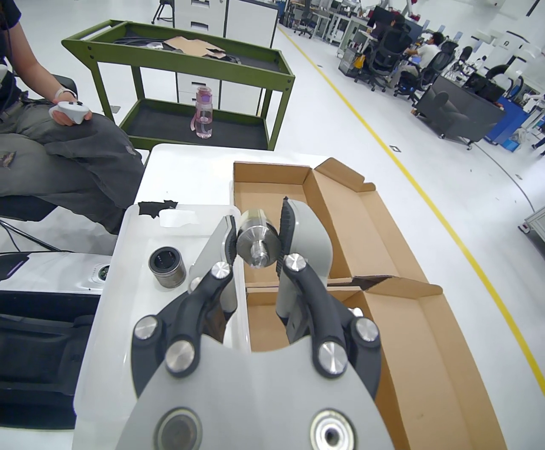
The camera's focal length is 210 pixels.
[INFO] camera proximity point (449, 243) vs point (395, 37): point (449, 243)
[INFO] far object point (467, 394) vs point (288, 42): point (288, 42)
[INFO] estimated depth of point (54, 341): 0.5 meters
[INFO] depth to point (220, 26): 1.4 meters
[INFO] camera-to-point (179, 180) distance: 0.5 meters
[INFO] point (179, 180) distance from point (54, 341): 0.6 meters
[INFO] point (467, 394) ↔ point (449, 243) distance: 1.6 meters
